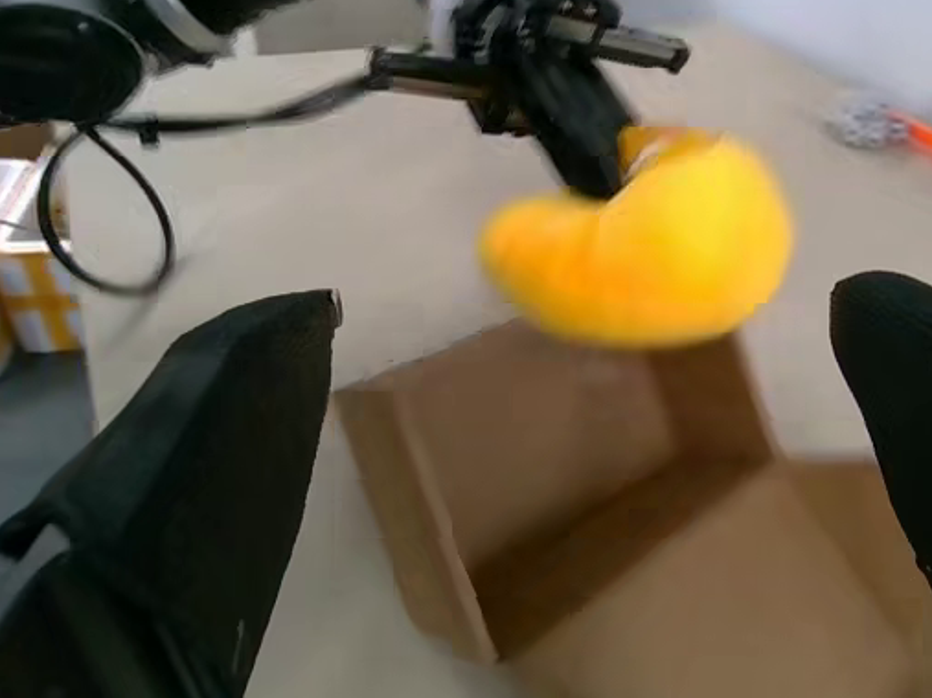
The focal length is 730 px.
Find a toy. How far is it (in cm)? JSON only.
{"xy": [651, 254], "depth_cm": 16.7}
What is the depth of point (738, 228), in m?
0.171
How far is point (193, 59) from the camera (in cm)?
30.6
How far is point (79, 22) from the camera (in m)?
0.266
